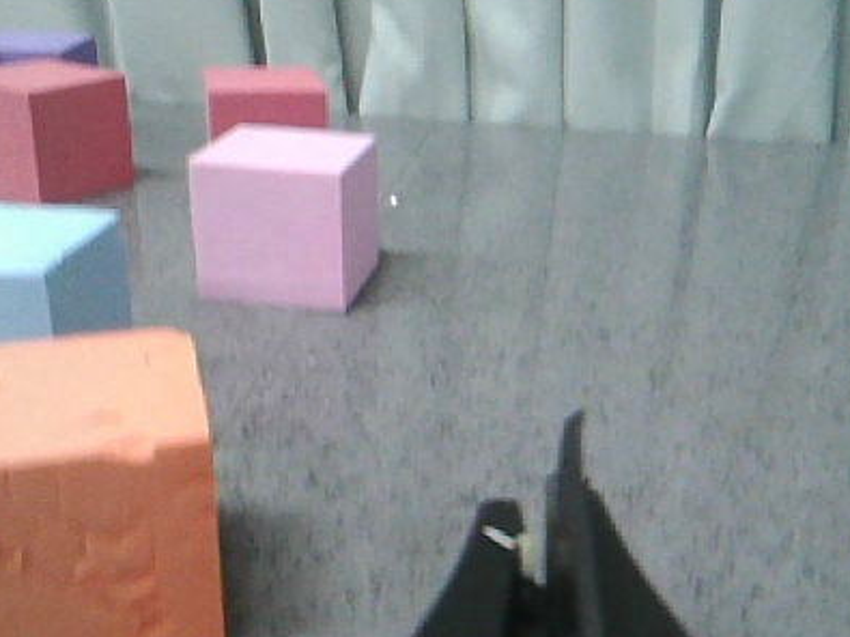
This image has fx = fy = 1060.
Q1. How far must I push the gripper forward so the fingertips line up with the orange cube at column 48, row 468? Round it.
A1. approximately 0.10 meters

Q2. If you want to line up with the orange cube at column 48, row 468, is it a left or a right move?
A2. left

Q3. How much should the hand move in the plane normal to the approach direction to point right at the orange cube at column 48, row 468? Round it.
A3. left 0.10 meters, down 0.04 meters

